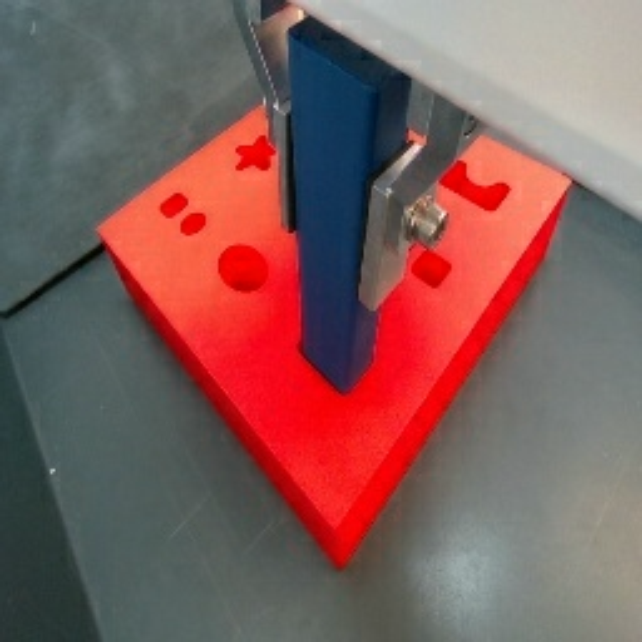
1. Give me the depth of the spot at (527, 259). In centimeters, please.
The camera is 23.8 centimeters from the spot at (527, 259).
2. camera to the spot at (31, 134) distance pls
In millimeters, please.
Close to 320 millimeters.
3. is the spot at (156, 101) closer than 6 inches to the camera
No
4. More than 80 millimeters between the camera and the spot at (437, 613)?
Yes
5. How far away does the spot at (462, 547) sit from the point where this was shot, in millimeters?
That's 195 millimeters.
